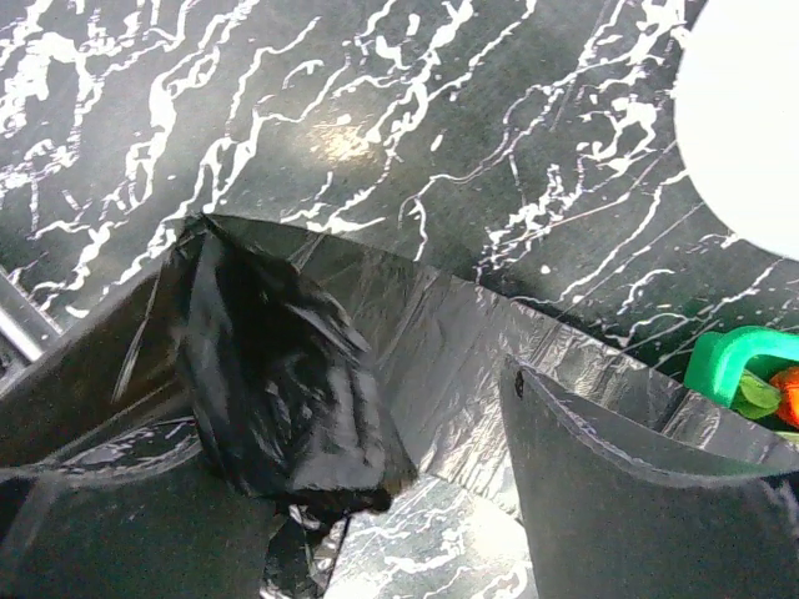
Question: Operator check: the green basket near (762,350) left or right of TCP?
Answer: right

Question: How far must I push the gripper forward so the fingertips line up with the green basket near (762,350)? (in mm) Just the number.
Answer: 52

